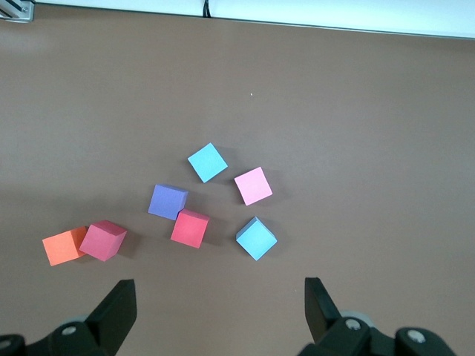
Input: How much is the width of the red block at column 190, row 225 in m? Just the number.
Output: 0.061
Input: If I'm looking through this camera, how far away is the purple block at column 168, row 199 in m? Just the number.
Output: 0.588
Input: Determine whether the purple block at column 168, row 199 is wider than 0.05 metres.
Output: Yes
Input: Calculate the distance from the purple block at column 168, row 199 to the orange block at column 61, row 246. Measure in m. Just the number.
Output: 0.244
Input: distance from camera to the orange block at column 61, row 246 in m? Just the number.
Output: 0.590
